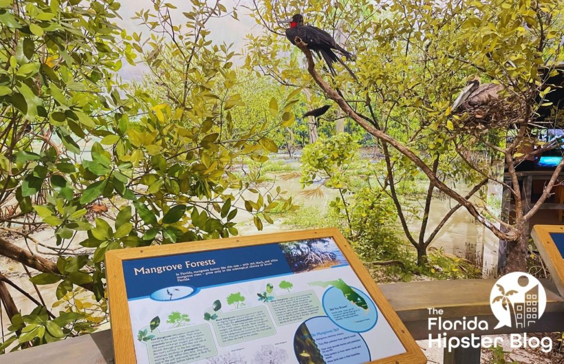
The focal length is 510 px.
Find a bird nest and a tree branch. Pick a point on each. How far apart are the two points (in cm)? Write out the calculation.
Bird nest: at (491, 115), depth ≈ 440.9 cm
Tree branch: at (399, 146), depth ≈ 406.4 cm
Offset in the image plane ≈ 90.9 cm
Depth offset = 440.9 − 406.4 = 34.5 cm
Distance = √(offset in the image plane² + depth offset²) = √(90.9² + 34.5²) = 97.2 cm
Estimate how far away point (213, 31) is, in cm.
459.3
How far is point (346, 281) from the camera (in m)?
2.464
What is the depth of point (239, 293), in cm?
229.4
